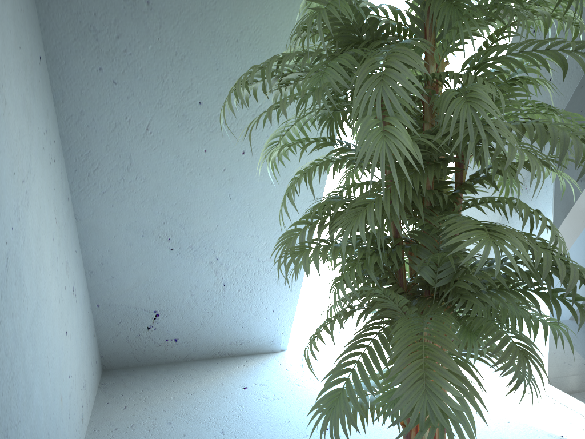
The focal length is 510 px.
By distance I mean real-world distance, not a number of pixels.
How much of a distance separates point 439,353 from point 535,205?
1890 mm

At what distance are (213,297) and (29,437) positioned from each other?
4.79 ft

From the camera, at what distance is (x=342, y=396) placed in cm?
118

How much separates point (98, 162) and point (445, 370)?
1606mm

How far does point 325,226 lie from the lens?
119cm

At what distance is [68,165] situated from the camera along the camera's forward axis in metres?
2.02

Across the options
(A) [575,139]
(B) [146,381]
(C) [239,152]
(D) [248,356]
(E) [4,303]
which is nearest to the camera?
(A) [575,139]

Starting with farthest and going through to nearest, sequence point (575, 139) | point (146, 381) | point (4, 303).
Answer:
point (146, 381)
point (4, 303)
point (575, 139)

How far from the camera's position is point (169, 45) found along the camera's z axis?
1.79 metres

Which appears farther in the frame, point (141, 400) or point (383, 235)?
point (141, 400)

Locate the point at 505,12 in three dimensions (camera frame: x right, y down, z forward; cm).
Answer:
(48, -47, 114)

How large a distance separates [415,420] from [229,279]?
186 cm

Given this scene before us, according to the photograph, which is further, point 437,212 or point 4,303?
point 437,212

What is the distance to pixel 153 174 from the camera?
2.14m

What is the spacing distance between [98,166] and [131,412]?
1.22 m

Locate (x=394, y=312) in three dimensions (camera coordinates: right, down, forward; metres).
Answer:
(0.26, 0.24, 1.31)

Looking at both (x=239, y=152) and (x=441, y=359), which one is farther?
(x=239, y=152)

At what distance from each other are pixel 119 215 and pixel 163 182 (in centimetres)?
26

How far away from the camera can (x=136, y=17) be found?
170 centimetres

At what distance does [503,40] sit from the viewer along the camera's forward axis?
2.13 metres

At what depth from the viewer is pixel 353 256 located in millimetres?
1556

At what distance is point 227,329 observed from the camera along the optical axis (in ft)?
9.78

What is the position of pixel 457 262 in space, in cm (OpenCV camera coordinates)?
(41, 11, 126)
